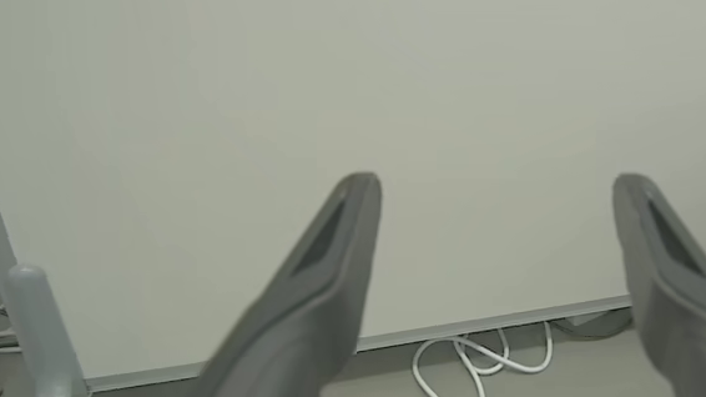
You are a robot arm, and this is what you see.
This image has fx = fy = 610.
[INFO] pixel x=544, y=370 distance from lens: 831 millimeters
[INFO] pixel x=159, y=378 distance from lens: 866 millimeters
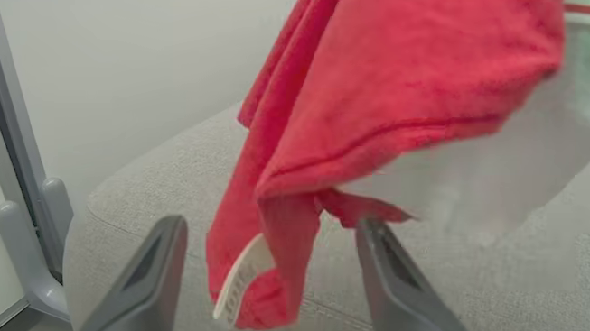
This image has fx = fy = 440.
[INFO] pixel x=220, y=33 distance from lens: 1021 millimeters
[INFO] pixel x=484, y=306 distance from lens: 289 millimeters
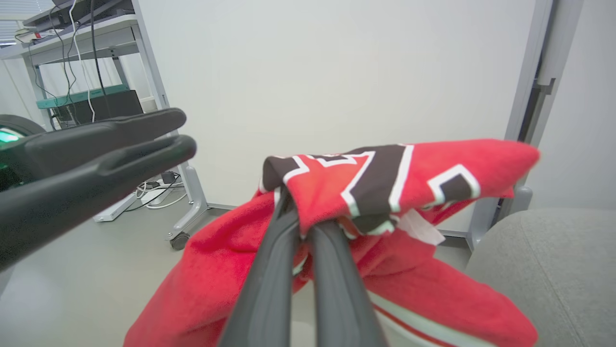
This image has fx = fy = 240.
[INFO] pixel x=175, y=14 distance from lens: 638 millimeters
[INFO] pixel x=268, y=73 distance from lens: 638 millimeters
